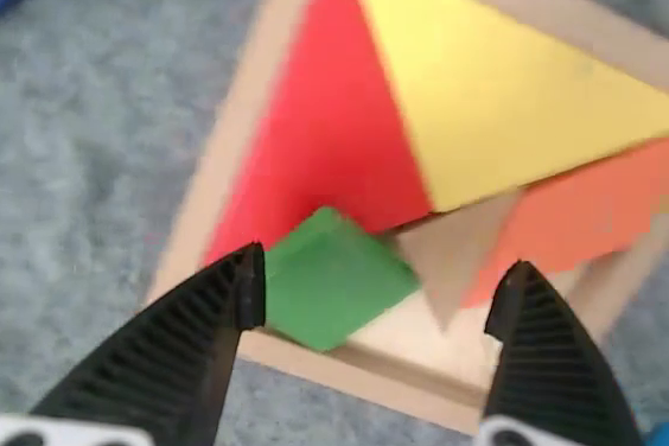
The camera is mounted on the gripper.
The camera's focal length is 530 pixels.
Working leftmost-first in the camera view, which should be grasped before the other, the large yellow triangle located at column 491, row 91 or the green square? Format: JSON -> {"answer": "the green square"}
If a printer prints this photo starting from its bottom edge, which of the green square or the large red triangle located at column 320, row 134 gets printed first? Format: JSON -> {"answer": "the green square"}
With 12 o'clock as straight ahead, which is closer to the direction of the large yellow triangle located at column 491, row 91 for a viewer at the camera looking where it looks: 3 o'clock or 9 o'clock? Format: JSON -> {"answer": "3 o'clock"}
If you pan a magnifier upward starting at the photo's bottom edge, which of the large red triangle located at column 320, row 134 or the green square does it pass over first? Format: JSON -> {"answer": "the green square"}
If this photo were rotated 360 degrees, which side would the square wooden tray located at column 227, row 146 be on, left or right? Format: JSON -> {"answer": "left"}
